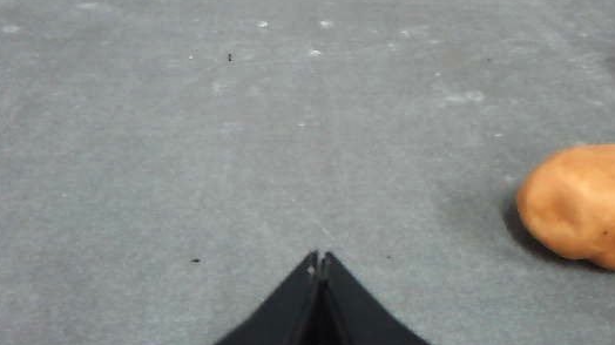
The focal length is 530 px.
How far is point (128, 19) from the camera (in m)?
0.537
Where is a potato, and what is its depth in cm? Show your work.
Pixel: (607, 207)
Edges: (600, 144), (600, 266)
Apparent span = 266 - 144 = 122 px
Physical span ≈ 6.1 cm
Depth = focal length · physical span / apparent span = 530 · 6.1 / 122 = 26.5 cm
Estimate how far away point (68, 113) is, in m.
0.389
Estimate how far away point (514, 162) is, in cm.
35.5
